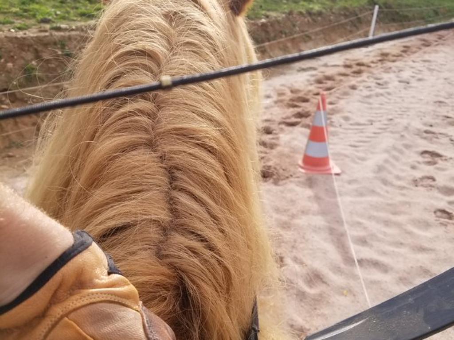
How long is the orange and white traffic cone at 318,145, measured along its longest visible side? Reply in plain English.
Answer: Roughly 1.6 feet at its longest.
What depth would a depth sensor at the camera report for the orange and white traffic cone at 318,145? Reply in plain English.
Answer: Its depth is about 12.0 feet.
